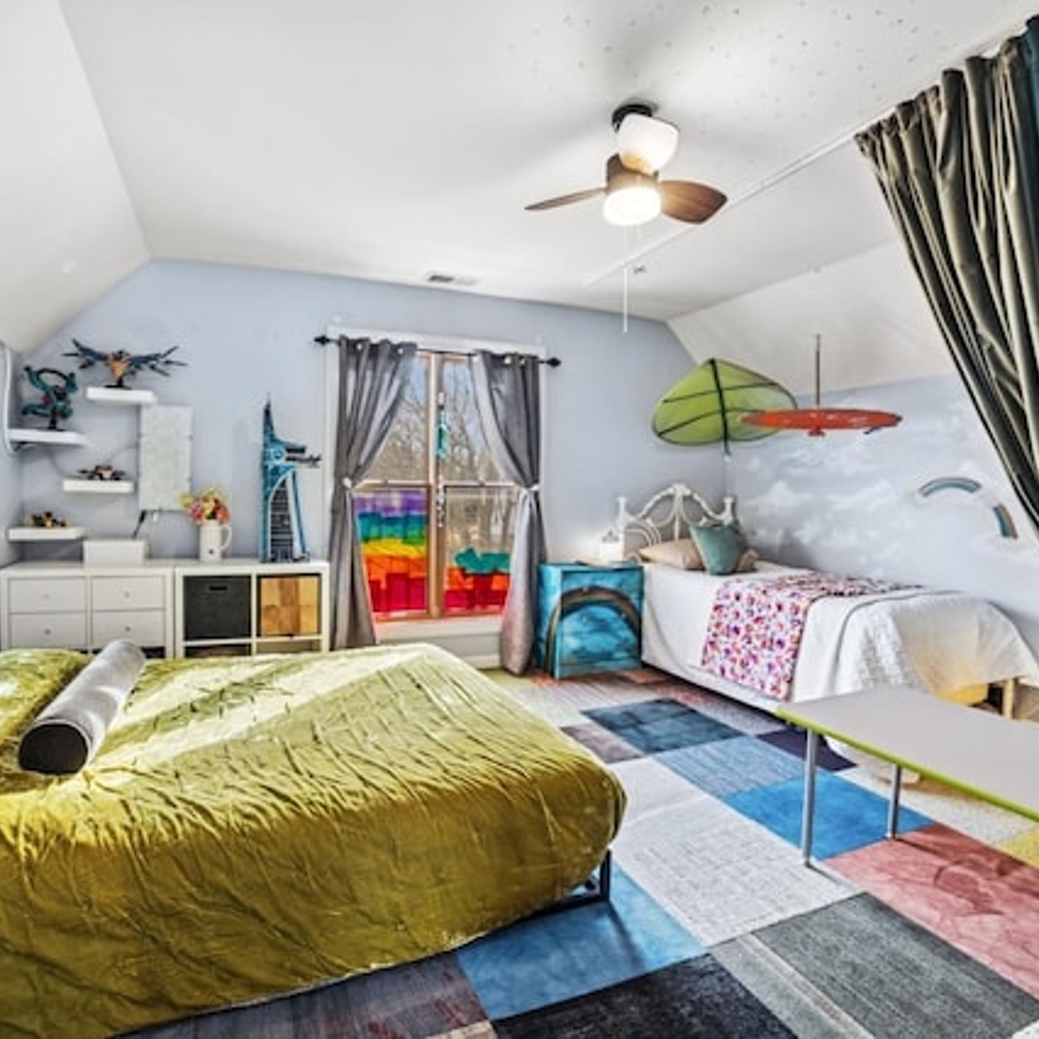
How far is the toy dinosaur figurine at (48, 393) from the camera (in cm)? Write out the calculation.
Edges: (49, 367), (49, 429)
Actual size ≈ 34.2 cm
Size in pixels = 429 − 367 = 62 px
Focal length ≈ 650 px
Depth = focal length × actual size / size in pixels = 650 × 34.2 / 62 = 358.5 cm
